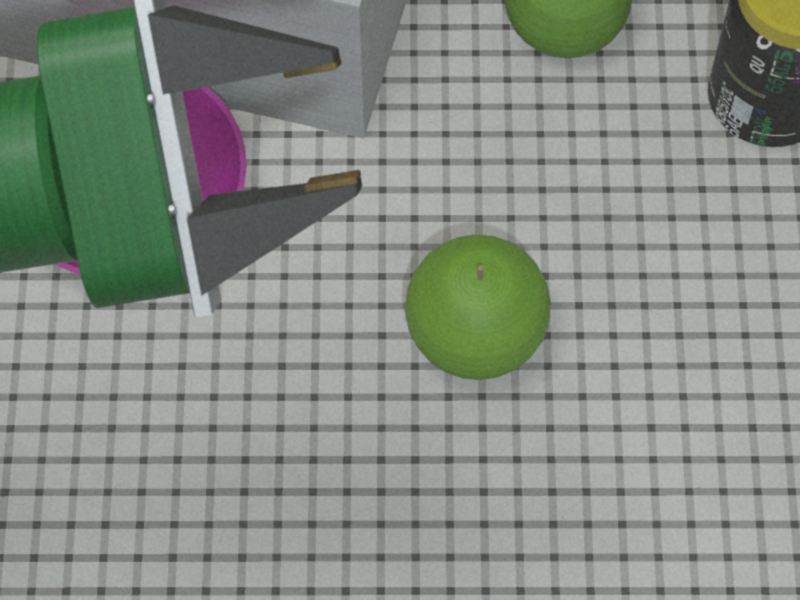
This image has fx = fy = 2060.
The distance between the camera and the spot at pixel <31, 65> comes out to 1.052 meters.
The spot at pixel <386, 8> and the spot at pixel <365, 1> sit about 0.068 meters from each other.
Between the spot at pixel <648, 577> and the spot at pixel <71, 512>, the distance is 0.267 meters.
